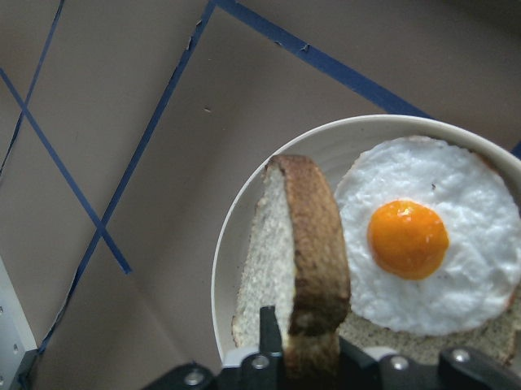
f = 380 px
- the plate seen at (335,144) side relative to gripper (left/right): right
- fingertip-to-bread seen at (297,255) distance: 6.3 cm
- fingers to the plate seen at (335,144) forward along the gripper's pointing direction: 6.0 cm
- Vertical end effector aim correction toward the plate seen at (335,144) (wrist cam): up
